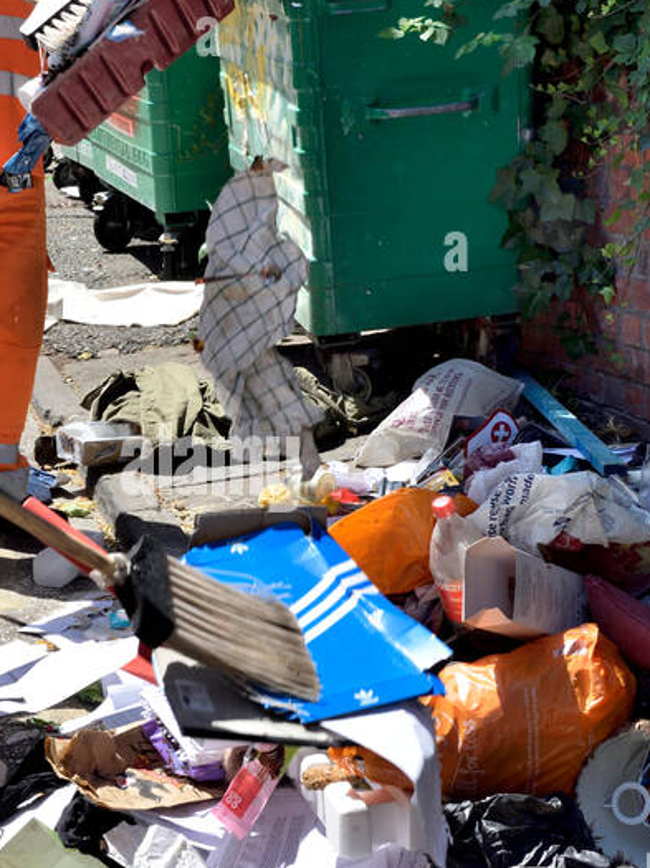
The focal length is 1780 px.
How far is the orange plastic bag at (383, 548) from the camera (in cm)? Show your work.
Edge pixels: (391, 493), (390, 595)
Real size ≈ 24.1 cm
Apparent size = √((391 - 390)² + (595 - 493)²) = 102 px
Distance from the camera = focal length · real size / apparent size = 1780 · 24.1 / 102 = 420.6 cm
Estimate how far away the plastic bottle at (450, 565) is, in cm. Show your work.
Edge pixels: (464, 494), (448, 618)
Real size ≈ 27.8 cm
Apparent size = √((464 - 448)² + (618 - 494)²) = 125 px
Distance from the camera = focal length · real size / apparent size = 1780 · 27.8 / 125 = 395.9 cm
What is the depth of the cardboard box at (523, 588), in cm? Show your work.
Edge pixels: (462, 591), (584, 591)
Real size ≈ 26.5 cm
Apparent size = 584 - 462 = 122 px
Distance from the camera = focal length · real size / apparent size = 1780 · 26.5 / 122 = 386.6 cm
